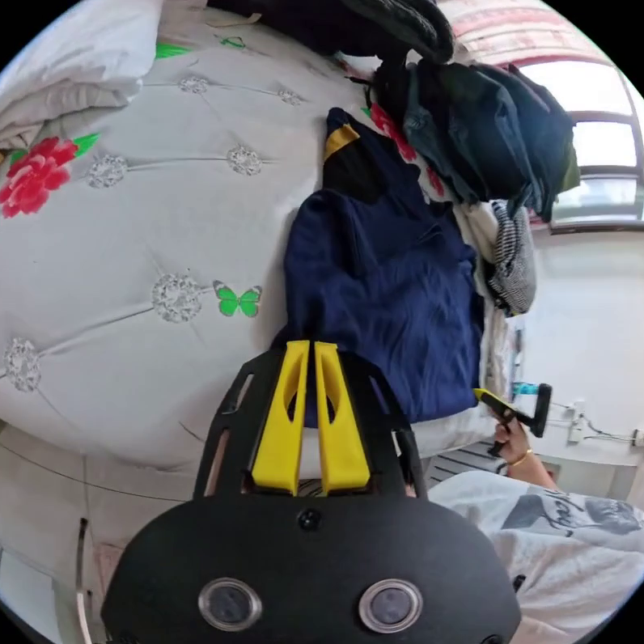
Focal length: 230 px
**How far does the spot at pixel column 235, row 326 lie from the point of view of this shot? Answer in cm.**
Roughly 14.8cm

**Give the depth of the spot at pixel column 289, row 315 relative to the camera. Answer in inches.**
Roughly 6.6in

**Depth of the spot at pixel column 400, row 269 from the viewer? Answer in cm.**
Roughly 26.5cm

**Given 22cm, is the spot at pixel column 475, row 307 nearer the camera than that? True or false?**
False

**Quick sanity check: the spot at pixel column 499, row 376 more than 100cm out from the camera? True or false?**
False

